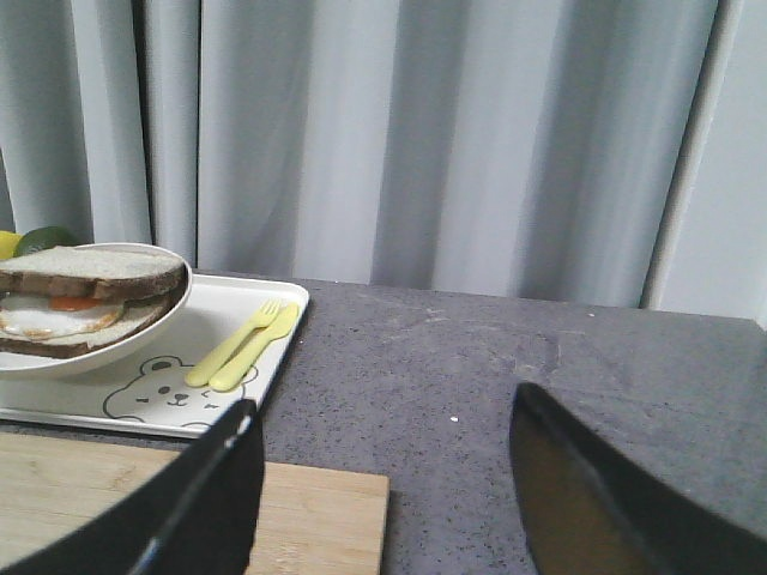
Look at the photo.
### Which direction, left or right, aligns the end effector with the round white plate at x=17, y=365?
Left

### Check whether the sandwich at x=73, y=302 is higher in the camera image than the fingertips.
Yes

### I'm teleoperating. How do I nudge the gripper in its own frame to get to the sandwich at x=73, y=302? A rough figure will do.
Left 26 cm, down 12 cm and forward 35 cm

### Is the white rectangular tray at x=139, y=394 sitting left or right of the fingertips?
Left

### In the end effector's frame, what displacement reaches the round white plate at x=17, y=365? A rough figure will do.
Left 28 cm, down 15 cm and forward 29 cm

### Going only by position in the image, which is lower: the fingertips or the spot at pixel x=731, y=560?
The spot at pixel x=731, y=560

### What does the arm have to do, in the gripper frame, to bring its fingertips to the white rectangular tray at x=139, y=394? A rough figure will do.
Left 20 cm, down 20 cm and forward 33 cm

